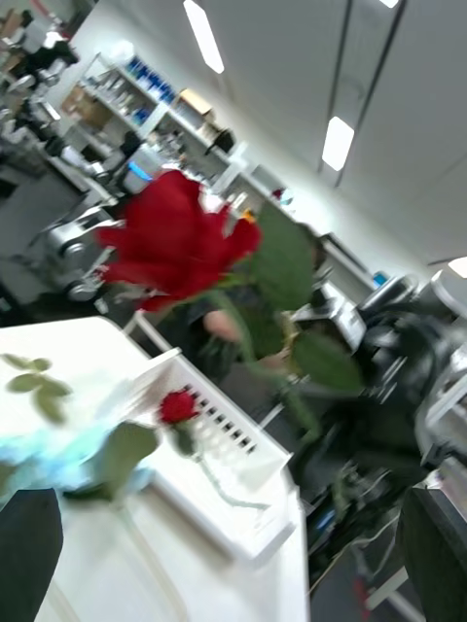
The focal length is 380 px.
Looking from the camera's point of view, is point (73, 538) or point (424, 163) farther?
point (424, 163)

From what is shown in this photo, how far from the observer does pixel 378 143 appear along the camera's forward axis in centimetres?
385.9

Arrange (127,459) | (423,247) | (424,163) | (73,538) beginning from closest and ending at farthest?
1. (73,538)
2. (127,459)
3. (424,163)
4. (423,247)

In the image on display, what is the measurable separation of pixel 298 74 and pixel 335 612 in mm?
4450

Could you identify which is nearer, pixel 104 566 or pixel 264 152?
pixel 104 566

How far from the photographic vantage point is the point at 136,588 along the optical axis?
17.78 inches

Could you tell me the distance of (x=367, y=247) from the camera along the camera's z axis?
17.760 feet

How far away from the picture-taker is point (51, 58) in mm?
3016

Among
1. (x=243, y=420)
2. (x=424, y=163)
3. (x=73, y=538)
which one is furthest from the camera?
(x=424, y=163)

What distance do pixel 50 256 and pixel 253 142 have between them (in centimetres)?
430.4

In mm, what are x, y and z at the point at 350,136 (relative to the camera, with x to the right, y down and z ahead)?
(1279, -1878, 4064)

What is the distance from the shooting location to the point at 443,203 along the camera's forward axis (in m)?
3.963

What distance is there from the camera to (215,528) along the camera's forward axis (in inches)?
23.16

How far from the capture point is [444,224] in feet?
14.019

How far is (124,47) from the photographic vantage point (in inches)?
218.47

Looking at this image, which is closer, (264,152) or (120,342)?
(120,342)

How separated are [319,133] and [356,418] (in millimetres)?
4913

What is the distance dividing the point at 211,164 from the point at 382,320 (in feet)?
18.240

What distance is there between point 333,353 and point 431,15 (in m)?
3.000

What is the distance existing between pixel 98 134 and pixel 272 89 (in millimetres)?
2641

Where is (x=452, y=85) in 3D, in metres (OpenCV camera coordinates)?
(1.560, -1.599, 2.658)

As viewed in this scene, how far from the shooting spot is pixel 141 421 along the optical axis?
0.739 meters

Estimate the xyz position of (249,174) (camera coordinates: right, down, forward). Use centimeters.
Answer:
(26.0, -196.5, 545.9)
